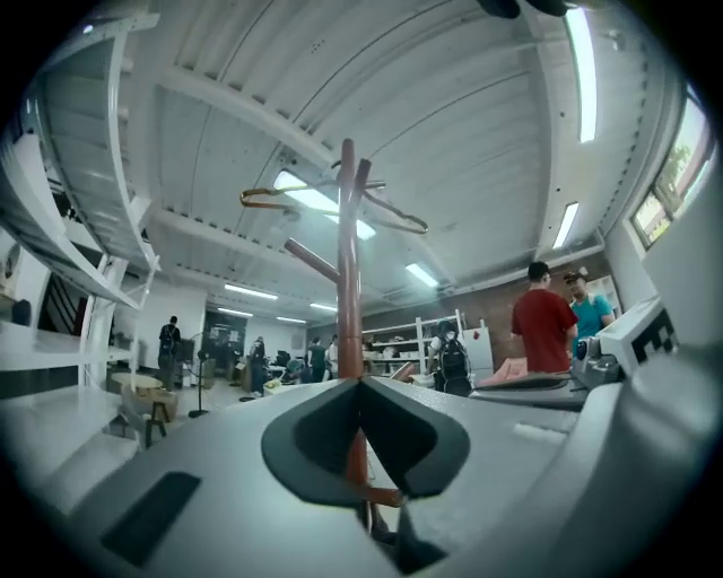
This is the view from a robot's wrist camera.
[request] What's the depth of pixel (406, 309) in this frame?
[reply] 4.54 metres
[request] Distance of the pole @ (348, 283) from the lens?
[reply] 0.21 metres
